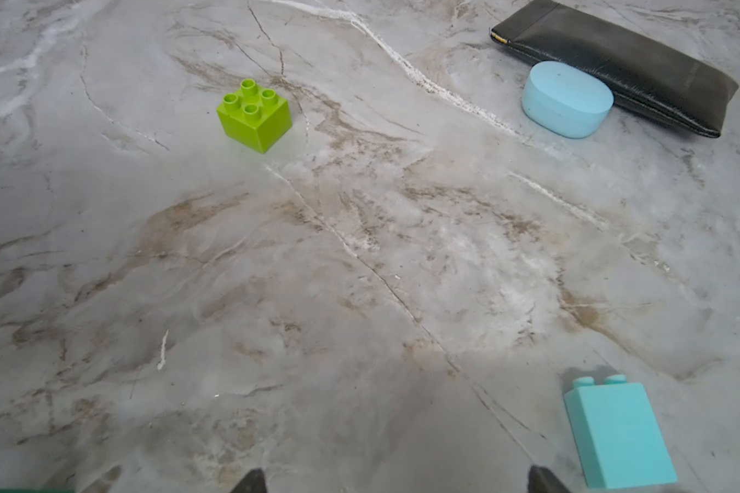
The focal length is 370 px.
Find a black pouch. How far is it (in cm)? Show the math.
Pixel: (665, 85)
Opposite edges: (508, 17), (725, 111)
Size in pixels = sqrt((725 - 508)^2 + (111 - 17)^2) = 236 px
True size: about 17.2 cm
Distance = focal length * true size / size in pixels = 370 * 17.2 / 236 = 27.0 cm
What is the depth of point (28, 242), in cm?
19.9
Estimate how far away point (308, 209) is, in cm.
22.2
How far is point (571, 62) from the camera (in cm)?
27.3
